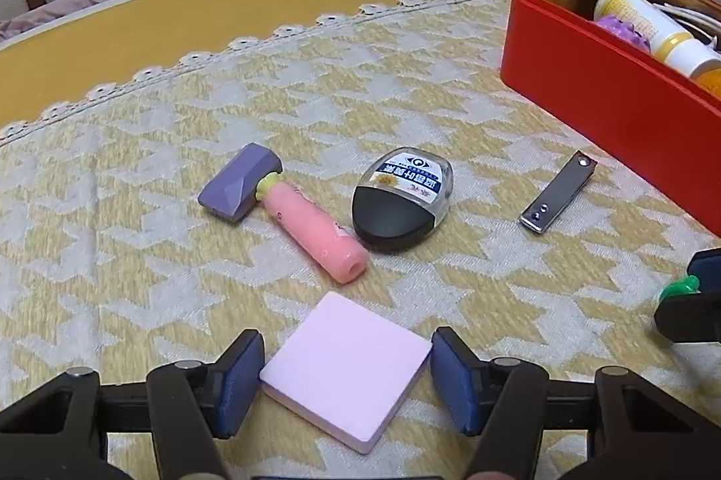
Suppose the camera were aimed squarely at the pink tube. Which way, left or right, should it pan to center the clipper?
right
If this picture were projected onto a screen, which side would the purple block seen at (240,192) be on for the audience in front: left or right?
left
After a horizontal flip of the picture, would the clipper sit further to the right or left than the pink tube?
left
